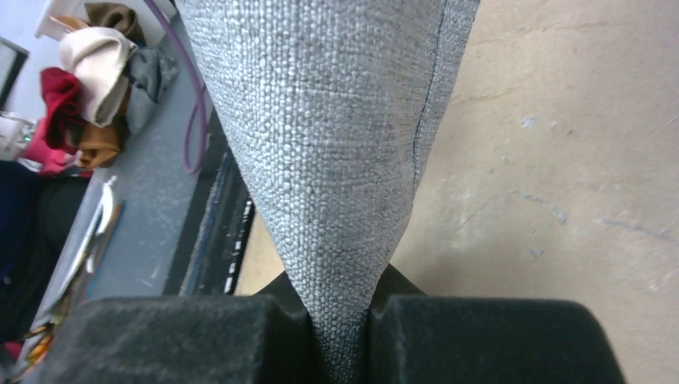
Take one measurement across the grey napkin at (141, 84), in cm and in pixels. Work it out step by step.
Actual size ≈ 12.2 cm
Opposite edges: (125, 114), (161, 51)
Size in pixels = √((161 - 125)² + (114 - 51)²) = 73 px
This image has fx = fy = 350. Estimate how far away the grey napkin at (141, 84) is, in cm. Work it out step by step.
Distance = focal length × actual size / size in pixels = 350 × 12.2 / 73 = 58.5 cm
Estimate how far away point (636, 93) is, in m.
0.156
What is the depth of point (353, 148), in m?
0.065
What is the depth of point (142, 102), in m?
0.559
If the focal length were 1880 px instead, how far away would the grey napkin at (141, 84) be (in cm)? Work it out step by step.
Distance = focal length × actual size / size in pixels = 1880 × 12.2 / 73 = 314.2 cm
